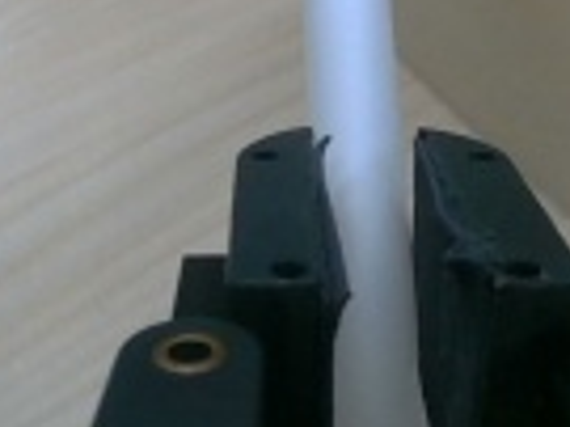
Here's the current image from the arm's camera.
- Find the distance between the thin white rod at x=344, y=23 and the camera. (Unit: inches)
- I'd say 4.5 inches.
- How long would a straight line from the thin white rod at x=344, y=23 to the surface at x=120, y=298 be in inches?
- About 5.6 inches, straight-line.
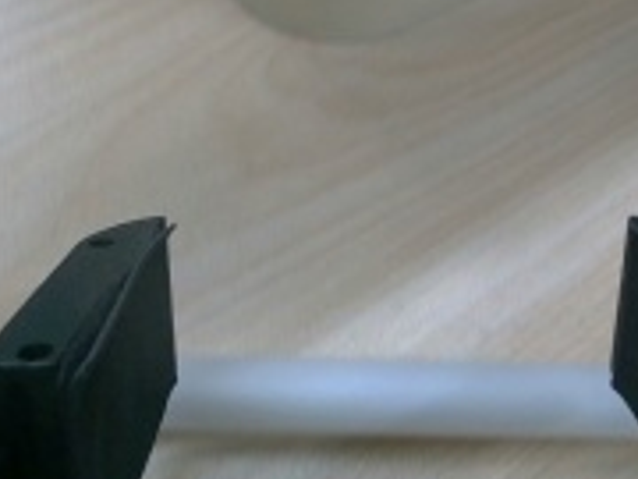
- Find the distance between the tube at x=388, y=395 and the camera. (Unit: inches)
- I'd say 4.9 inches.
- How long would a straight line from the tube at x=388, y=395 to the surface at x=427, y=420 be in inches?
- About 0.3 inches, straight-line.
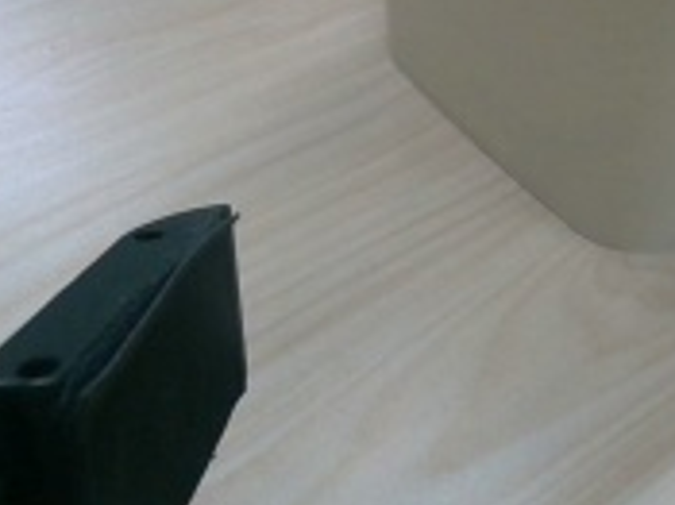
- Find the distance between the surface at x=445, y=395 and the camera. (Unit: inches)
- I'd say 8.6 inches.
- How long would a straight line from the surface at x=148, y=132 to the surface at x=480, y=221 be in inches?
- About 4.4 inches, straight-line.
